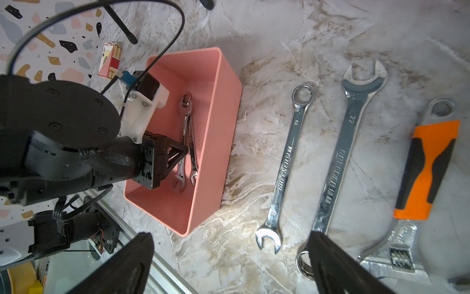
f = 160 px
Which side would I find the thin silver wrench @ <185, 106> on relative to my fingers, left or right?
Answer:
Left.
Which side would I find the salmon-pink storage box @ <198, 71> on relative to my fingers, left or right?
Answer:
Left.
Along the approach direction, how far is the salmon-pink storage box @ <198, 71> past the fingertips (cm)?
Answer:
24.1 cm.
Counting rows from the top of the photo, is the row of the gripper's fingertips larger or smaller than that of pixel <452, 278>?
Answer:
Smaller.
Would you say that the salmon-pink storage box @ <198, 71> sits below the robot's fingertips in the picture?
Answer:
No.
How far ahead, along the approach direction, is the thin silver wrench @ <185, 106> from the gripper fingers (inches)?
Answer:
10.3 in.
